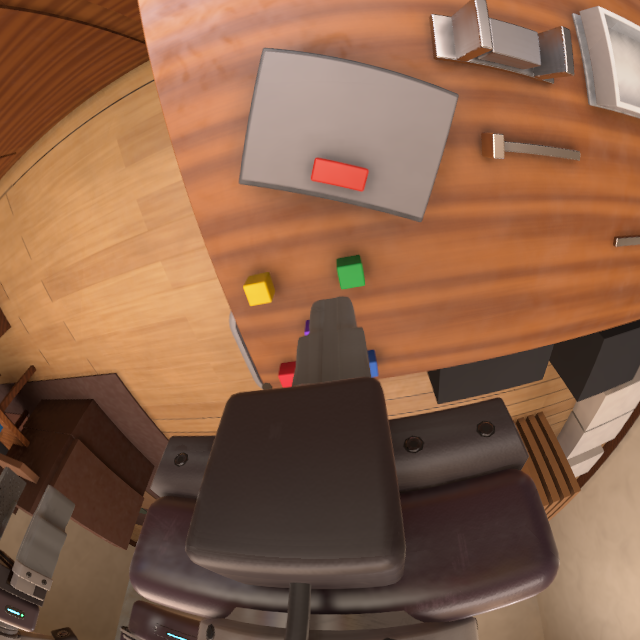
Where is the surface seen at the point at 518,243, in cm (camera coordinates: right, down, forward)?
(23.2, -8.9, 29.5)

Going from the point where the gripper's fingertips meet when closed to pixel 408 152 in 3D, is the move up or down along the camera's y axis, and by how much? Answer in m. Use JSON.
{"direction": "up", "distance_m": 0.128}

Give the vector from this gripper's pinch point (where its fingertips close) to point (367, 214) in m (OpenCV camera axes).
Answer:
(0.040, -0.106, 0.132)

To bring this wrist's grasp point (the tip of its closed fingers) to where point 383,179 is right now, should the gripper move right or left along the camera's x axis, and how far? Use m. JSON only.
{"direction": "right", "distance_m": 0.041}

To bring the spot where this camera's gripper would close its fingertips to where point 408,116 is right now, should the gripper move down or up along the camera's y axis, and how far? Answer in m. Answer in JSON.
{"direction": "up", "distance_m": 0.152}

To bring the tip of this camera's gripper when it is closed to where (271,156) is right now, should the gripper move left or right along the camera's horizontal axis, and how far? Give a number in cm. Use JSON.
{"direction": "left", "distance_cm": 4.5}

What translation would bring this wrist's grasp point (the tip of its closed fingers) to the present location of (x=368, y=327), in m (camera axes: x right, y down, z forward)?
(0.051, 0.009, 0.208)

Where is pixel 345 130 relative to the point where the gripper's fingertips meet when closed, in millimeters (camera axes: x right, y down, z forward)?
(11, -140, 36)

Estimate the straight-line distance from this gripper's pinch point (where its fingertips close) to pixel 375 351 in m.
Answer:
0.24

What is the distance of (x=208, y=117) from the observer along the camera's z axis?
0.774 ft

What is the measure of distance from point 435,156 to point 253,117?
14.2 cm

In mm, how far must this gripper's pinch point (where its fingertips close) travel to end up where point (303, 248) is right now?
174

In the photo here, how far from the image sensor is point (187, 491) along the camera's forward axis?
0.205 feet

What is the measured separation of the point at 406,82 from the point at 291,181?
11.9 cm

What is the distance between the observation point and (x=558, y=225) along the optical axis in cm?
27.6

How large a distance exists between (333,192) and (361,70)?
10.0 centimetres

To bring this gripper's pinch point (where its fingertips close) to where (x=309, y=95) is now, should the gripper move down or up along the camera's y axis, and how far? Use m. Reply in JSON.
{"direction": "up", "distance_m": 0.164}

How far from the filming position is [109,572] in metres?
3.77

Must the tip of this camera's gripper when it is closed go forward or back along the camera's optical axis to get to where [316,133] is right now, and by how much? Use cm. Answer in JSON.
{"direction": "forward", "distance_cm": 3.8}

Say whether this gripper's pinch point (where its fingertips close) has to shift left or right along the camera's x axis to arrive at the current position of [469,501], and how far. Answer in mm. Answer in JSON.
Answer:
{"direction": "right", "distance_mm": 21}
